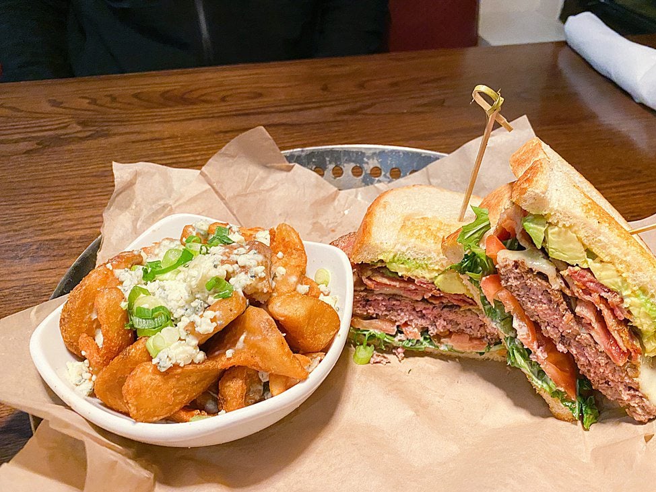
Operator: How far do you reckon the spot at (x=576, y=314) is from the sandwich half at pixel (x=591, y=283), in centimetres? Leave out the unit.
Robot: 1.8
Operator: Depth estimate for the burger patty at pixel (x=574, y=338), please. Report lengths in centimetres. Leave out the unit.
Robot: 33.0
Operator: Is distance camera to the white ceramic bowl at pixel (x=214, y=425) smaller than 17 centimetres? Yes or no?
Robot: no
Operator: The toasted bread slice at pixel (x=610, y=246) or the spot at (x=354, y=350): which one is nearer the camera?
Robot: toasted bread slice at pixel (x=610, y=246)
